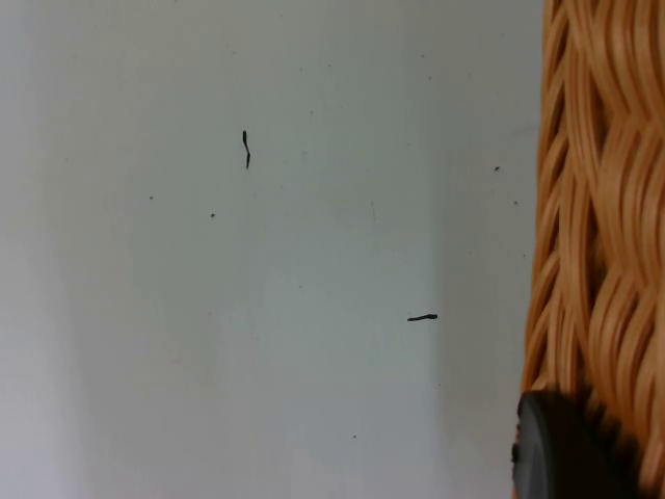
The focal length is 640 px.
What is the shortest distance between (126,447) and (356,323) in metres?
0.097

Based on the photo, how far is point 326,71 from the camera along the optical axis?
0.240 m

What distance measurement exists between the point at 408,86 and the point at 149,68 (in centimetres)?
9.9

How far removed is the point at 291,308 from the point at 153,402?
0.061 meters

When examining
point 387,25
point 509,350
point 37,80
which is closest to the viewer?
point 37,80

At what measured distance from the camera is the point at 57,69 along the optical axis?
0.210 metres

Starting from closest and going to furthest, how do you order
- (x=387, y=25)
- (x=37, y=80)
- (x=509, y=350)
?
(x=37, y=80) < (x=387, y=25) < (x=509, y=350)

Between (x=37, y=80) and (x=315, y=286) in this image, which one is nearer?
(x=37, y=80)

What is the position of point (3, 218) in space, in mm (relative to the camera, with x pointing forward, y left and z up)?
(208, 108, 14)

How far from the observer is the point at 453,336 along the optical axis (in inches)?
10.75

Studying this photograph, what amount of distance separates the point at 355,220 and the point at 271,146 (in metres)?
0.044

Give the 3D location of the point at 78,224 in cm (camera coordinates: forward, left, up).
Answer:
(21.7, 8.7, 1.3)

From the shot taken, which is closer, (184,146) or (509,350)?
(184,146)

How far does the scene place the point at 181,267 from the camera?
231 millimetres

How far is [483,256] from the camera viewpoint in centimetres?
27.5

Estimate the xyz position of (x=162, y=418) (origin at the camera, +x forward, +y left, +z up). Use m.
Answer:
(0.234, 0.063, -0.057)

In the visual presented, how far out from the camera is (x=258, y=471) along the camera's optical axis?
0.249 meters

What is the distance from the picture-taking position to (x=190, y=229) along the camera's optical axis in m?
0.231

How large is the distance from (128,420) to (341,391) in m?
0.081

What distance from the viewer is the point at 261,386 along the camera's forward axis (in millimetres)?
245

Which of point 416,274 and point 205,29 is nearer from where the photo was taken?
point 205,29

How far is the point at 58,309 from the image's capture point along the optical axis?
0.217m

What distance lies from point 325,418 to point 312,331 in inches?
1.44
